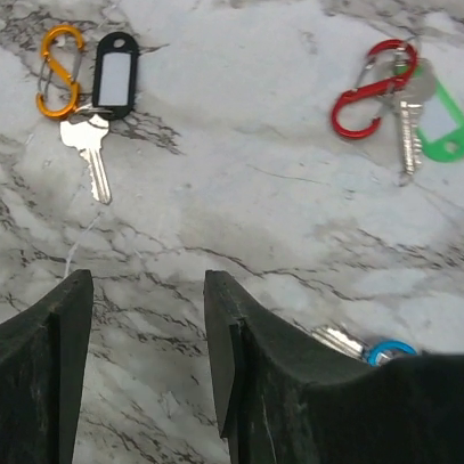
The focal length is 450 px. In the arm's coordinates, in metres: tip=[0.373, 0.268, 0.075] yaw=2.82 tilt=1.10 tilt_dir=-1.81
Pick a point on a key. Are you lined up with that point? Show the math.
Key: pixel (87, 135)
Where the gripper would land if it went straight down: (172, 289)
Offset right in the picture ≈ -0.042 m
Offset up in the picture ≈ 0.078 m
Picture right, in the arm's axes = (cos(yaw), sin(yaw)) = (cos(2.82), sin(2.82)) = (-0.949, 0.316)
Picture up, in the arm's axes = (-sin(yaw), cos(yaw)) = (-0.316, -0.949)
Move = offset right · picture right + offset up · picture up = -0.042 · (-0.949, 0.316) + 0.078 · (-0.316, -0.949) = (0.015, -0.087) m
Target = tip + move = (0.373, 0.268) + (0.015, -0.087) = (0.388, 0.181) m
Distance to move = √(0.015² + (-0.087)²) = 0.088 m
Lined up (within 0.02 m)? 0.088 ≥ 0.02, so no
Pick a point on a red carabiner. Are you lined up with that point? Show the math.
Red carabiner: pixel (396, 83)
Where the gripper would land if it went straight down: (172, 289)
Offset right in the picture ≈ 0.104 m
Offset up in the picture ≈ 0.089 m
Picture right, in the arm's axes = (cos(yaw), sin(yaw)) = (cos(2.82), sin(2.82)) = (-0.949, 0.316)
Picture up, in the arm's axes = (-sin(yaw), cos(yaw)) = (-0.316, -0.949)
Move = offset right · picture right + offset up · picture up = 0.104 · (-0.949, 0.316) + 0.089 · (-0.316, -0.949) = (-0.127, -0.052) m
Target = tip + move = (0.373, 0.268) + (-0.127, -0.052) = (0.246, 0.216) m
Distance to move = √((-0.127)² + (-0.052)²) = 0.137 m
Lined up (within 0.02 m)? 0.137 ≥ 0.02, so no
